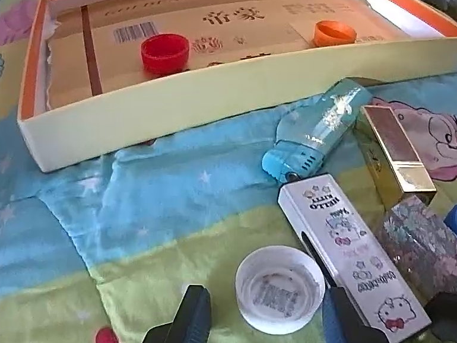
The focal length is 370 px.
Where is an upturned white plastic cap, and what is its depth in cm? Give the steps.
Location: (279, 297)
Edge pixels: (279, 245), (279, 335)
Span in pixels = 335 - 245 = 90 px
True span: about 3.2 cm
Distance from the camera = focal length * true span / span in pixels = 370 * 3.2 / 90 = 13.2 cm
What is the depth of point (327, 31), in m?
0.253
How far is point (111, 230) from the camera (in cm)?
14.2
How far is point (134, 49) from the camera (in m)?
0.223
